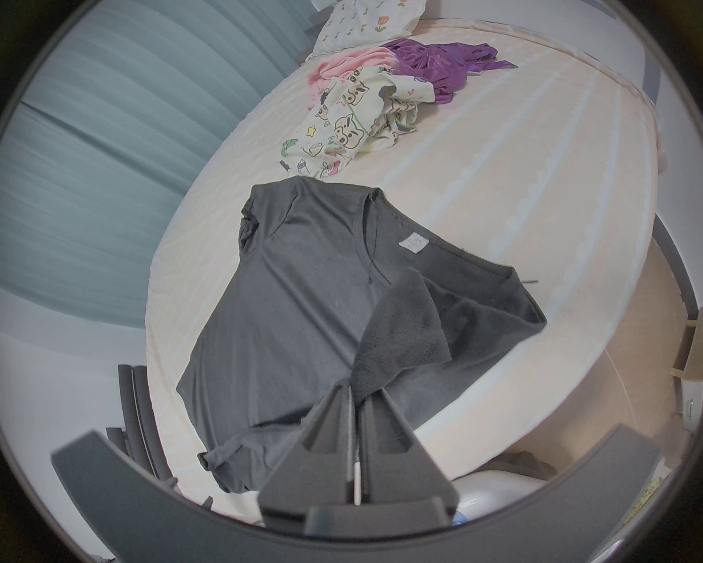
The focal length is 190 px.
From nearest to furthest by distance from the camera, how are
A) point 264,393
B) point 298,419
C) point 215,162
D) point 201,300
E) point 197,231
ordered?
point 298,419 → point 264,393 → point 201,300 → point 197,231 → point 215,162

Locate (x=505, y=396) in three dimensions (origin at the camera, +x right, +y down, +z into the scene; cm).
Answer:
(13.6, 10.1, 12.2)

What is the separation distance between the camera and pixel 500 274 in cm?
14.6

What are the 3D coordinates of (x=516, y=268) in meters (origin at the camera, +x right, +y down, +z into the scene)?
(0.155, -0.012, 0.143)

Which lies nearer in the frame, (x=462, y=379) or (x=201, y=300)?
(x=462, y=379)

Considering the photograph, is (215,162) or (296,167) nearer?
(296,167)

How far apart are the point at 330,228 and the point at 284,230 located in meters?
0.09

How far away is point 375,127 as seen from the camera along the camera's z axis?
0.22 meters

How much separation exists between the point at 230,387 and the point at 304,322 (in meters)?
0.20

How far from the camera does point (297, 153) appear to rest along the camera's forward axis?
0.878ft

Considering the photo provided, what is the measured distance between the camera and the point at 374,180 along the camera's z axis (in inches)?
9.33

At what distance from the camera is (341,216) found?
0.23 m

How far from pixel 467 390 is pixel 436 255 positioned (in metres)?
0.13

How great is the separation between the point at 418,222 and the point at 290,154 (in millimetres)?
253

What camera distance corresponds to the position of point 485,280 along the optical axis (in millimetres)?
152

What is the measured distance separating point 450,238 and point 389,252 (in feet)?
0.22

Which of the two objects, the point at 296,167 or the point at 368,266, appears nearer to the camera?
the point at 368,266

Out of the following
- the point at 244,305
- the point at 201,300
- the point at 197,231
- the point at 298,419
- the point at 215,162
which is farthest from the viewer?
the point at 215,162

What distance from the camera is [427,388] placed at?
5.95 inches

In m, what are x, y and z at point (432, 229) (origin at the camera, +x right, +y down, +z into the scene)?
(0.087, -0.056, 0.190)

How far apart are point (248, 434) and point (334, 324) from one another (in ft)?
0.79

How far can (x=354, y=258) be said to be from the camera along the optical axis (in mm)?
217

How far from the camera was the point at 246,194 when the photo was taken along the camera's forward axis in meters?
0.40
